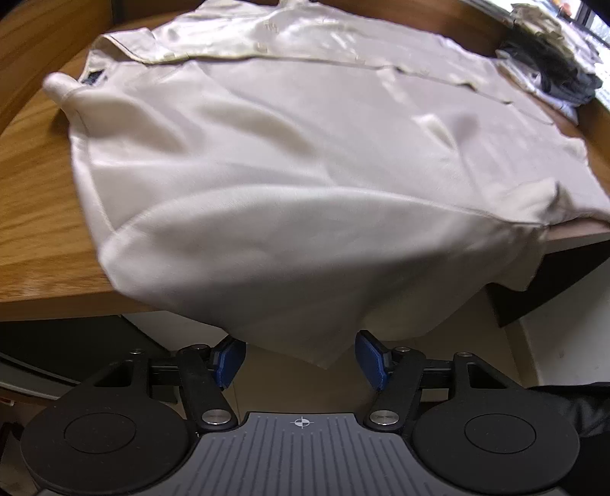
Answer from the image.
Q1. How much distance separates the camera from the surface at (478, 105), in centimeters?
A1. 22.7 centimeters.

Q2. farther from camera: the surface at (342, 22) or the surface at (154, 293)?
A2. The surface at (342, 22).

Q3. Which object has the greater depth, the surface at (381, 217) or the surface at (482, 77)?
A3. The surface at (482, 77).

